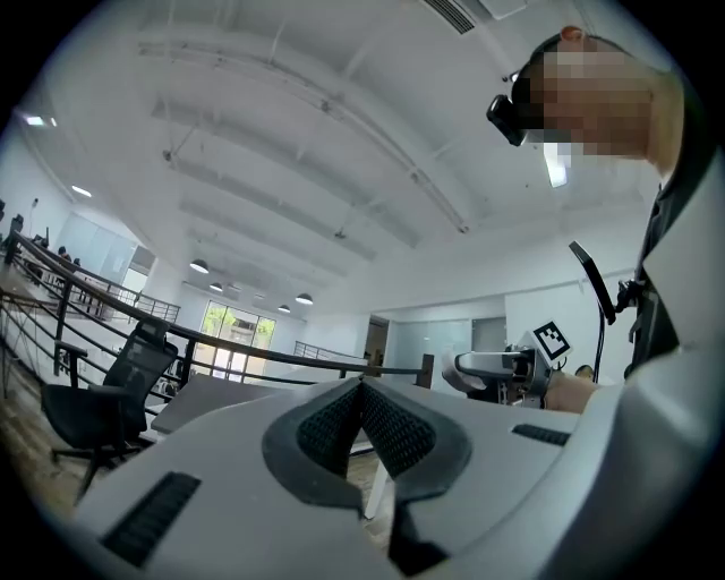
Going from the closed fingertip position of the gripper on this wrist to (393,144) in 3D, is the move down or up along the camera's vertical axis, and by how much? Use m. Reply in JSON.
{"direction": "up", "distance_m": 1.908}

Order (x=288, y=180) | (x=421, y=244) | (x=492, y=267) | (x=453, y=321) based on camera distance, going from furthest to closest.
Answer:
(x=453, y=321) > (x=421, y=244) > (x=288, y=180) > (x=492, y=267)

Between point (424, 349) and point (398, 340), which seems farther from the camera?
point (398, 340)

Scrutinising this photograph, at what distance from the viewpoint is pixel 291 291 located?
803.4 cm

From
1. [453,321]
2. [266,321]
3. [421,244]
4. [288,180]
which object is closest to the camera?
[288,180]

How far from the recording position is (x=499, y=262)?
238.9 cm

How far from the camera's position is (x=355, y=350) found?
199.72 inches

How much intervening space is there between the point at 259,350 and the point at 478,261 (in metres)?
3.422

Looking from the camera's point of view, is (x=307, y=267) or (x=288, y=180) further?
(x=307, y=267)

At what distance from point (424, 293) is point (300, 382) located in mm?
2805

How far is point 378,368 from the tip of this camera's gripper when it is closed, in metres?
2.193

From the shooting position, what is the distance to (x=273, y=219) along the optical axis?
4.033m

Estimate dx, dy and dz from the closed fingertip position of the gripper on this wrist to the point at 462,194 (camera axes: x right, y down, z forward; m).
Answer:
(1.586, -1.630, 2.178)

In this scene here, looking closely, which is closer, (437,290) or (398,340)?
(437,290)

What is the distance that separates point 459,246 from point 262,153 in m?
3.906

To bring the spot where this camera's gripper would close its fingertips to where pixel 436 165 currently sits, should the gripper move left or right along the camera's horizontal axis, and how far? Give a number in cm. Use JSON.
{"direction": "right", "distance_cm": 102.0}

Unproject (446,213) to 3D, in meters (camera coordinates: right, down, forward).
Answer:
(1.438, -1.360, 2.610)

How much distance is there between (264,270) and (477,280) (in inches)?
284.91

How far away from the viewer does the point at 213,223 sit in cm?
397.6

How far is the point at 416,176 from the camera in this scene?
215.7 cm

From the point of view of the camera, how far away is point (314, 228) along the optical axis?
4074 millimetres

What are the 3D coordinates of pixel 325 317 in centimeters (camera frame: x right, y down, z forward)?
(-155.3, 104.9, 701.0)

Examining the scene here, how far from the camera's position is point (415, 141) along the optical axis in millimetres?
1734

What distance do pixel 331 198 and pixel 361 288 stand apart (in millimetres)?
2737

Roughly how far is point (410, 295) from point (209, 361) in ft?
32.397

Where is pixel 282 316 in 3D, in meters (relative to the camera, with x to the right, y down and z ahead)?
(-3.999, 1.194, 8.039)

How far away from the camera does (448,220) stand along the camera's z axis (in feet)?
9.003
